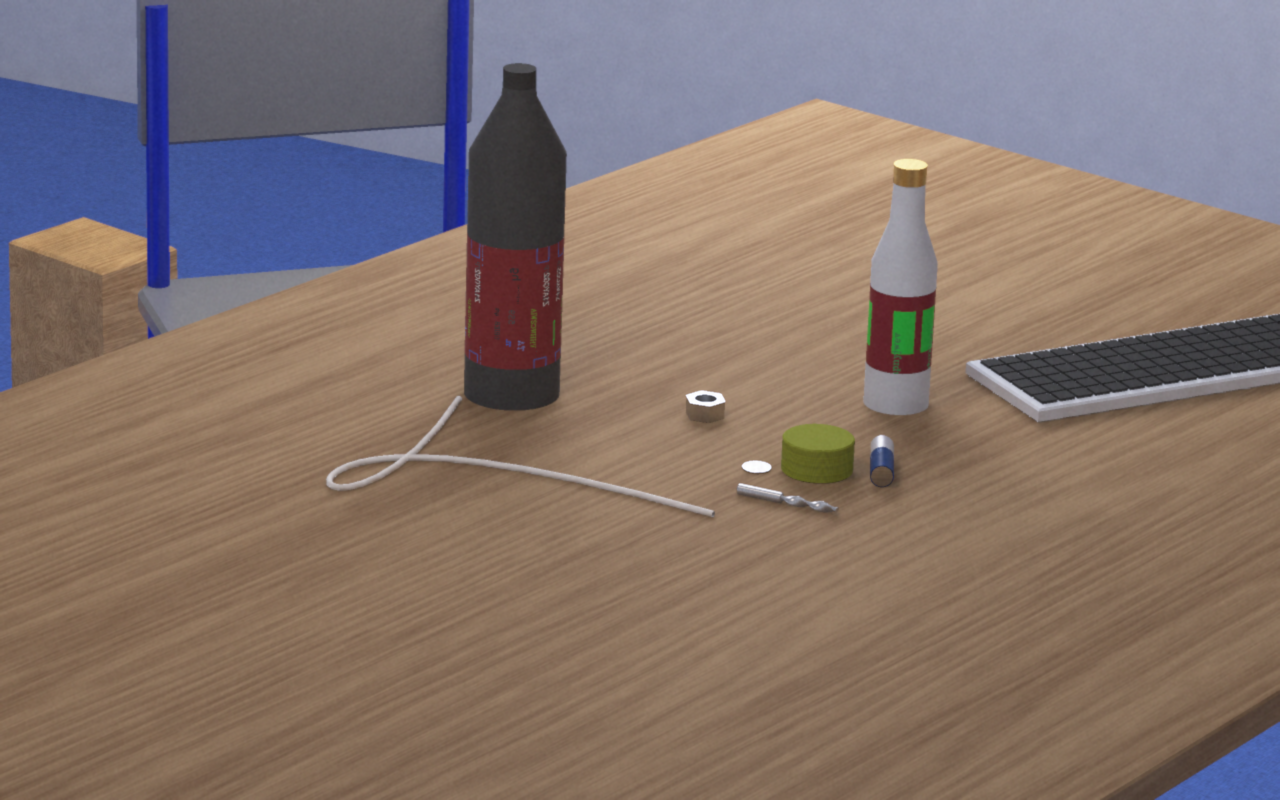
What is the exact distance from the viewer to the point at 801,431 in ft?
12.239

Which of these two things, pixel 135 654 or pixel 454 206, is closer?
pixel 135 654

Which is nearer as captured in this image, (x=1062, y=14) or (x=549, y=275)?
(x=549, y=275)

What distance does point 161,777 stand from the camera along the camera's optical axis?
10.296 feet

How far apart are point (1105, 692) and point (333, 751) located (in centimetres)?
61.5

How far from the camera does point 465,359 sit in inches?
151.77

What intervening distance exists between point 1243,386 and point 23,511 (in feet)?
3.769

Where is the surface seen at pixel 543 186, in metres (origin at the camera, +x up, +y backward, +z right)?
(0.190, -3.765, -0.086)

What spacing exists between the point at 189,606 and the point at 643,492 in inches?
17.56

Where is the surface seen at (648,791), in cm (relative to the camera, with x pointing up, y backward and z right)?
(-29.1, -314.5, 0.6)

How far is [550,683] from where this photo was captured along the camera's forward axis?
331.1 cm

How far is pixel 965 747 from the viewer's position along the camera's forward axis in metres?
3.231

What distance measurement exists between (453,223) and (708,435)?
62.10 inches

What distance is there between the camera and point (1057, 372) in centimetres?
392.6

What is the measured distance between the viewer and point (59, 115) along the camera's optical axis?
731.8 centimetres

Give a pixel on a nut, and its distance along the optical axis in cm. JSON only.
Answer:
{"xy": [705, 407], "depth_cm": 382.1}

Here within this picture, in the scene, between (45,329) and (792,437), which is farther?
(45,329)

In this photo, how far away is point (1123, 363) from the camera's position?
3957 mm
